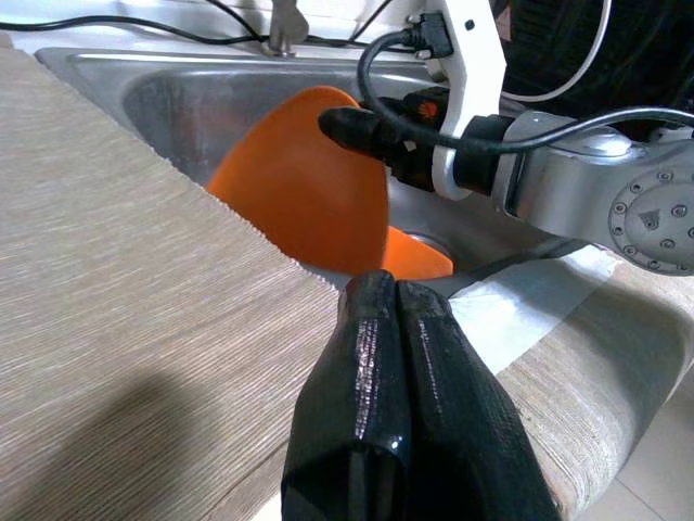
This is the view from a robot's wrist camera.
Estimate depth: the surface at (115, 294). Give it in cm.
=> 17 cm
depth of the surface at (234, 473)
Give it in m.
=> 0.12 m
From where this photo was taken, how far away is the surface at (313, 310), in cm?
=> 18 cm
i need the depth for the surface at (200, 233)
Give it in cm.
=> 21 cm
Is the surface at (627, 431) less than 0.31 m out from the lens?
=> yes
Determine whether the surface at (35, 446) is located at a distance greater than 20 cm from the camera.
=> no
